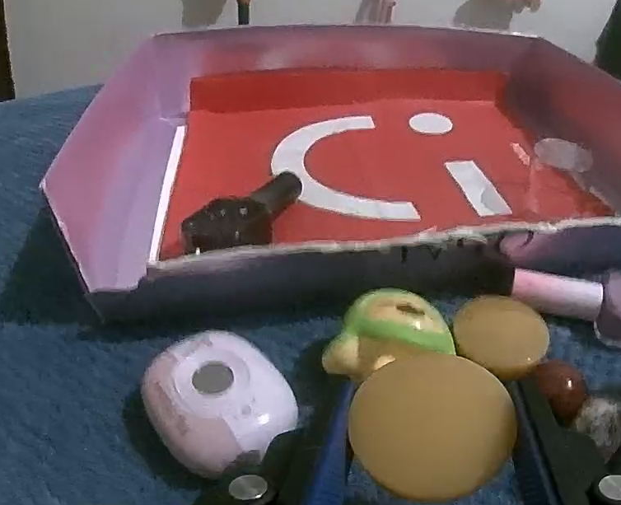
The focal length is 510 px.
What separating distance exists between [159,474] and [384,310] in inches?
3.71

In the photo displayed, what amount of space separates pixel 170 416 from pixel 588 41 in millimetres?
1694

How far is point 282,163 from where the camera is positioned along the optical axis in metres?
0.313

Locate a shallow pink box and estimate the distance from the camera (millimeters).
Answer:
(105, 197), 230 millimeters

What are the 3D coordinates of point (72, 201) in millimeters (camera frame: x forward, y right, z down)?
(190, -98, -20)

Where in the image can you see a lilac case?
[216,399]

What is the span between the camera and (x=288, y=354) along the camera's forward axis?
194 mm

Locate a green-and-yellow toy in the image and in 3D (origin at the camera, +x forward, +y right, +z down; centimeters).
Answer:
[393,329], at (15.9, 2.6, 2.4)

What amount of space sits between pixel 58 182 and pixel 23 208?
0.134 metres

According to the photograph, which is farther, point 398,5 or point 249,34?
point 398,5

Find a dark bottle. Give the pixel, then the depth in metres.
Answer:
[240,217], 0.225 metres

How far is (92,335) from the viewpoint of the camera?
20.2 cm

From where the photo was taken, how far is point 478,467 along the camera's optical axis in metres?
0.094

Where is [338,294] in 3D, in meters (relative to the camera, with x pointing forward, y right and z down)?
(0.209, 0.012, 0.017)

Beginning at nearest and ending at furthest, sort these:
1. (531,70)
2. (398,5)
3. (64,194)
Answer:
(64,194) < (531,70) < (398,5)

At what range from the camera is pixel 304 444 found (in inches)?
3.64

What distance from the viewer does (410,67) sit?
0.374 meters

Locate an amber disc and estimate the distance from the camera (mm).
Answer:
[431, 427], 101 mm

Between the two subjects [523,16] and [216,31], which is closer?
[216,31]

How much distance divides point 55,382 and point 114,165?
0.383 ft

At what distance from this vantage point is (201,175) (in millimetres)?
303

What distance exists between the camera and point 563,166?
244 mm
